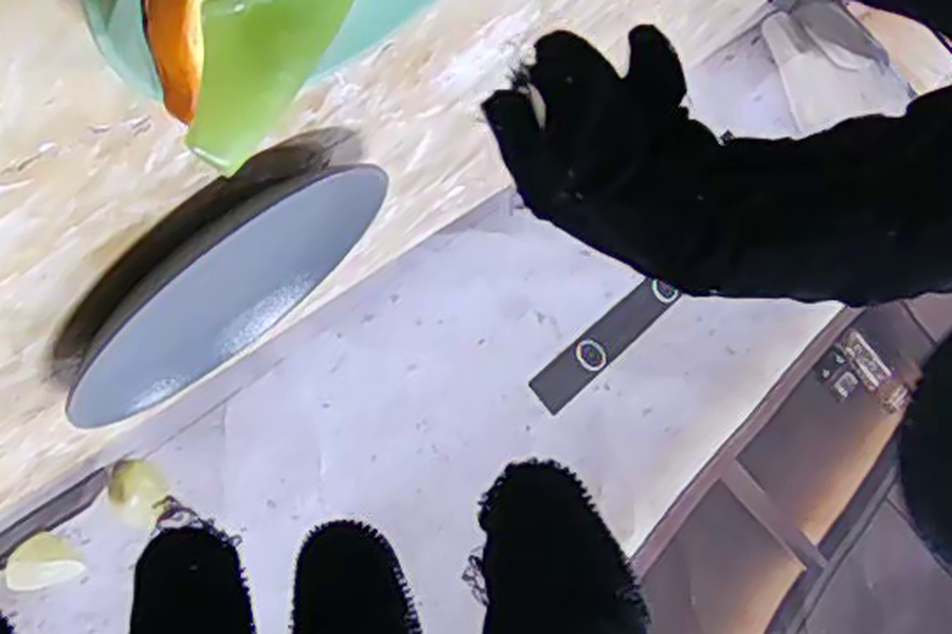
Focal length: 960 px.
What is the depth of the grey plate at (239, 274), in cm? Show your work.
Physical span ≈ 17.0 cm
Edge pixels: (67, 410), (379, 168)
Span in the image = √((379 − 67)² + (410 − 168)²) = 395 px
Depth = focal length × physical span / span in the image = 960 × 17.0 / 395 = 41.3 cm
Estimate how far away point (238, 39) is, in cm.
17.2
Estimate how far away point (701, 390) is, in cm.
87.7
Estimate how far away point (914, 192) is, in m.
0.201
